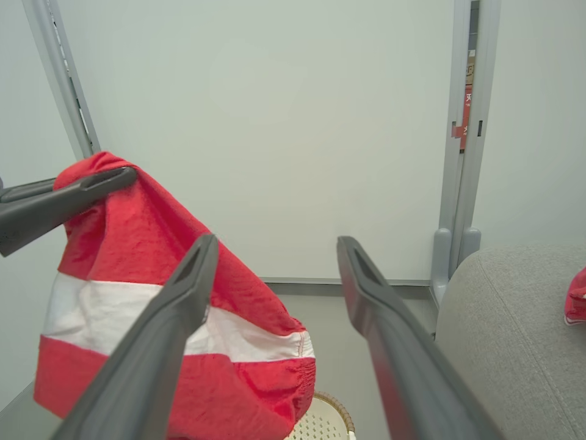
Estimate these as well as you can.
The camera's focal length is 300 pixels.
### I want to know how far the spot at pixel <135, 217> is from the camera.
17.7 cm

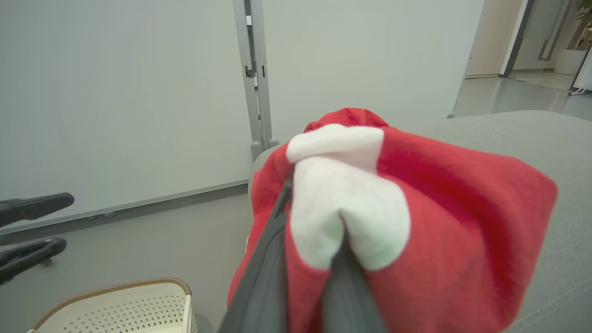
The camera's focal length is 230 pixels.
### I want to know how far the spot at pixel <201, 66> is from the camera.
69.7 cm

